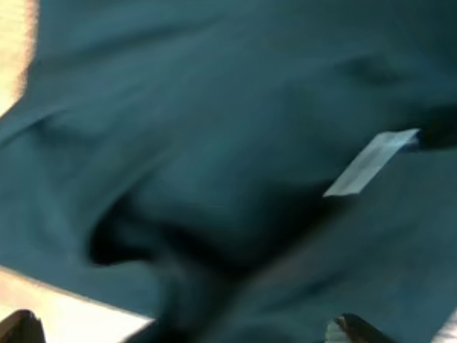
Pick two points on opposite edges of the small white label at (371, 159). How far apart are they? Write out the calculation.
Physical span ~ 4.1 cm
Opposite edges: (331, 195), (407, 129)
Apparent span = sqrt((407 - 331)**2 + (195 - 129)**2) = 101 px
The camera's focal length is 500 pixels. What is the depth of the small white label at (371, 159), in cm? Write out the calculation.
Distance from the camera = focal length * physical span / apparent span = 500 * 4.1 / 101 = 20.3 cm
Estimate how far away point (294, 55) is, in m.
0.199
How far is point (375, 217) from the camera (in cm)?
20.3
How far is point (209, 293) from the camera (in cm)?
24.0
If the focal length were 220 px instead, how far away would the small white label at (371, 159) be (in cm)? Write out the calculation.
Distance from the camera = focal length * physical span / apparent span = 220 * 4.1 / 101 = 8.9 cm
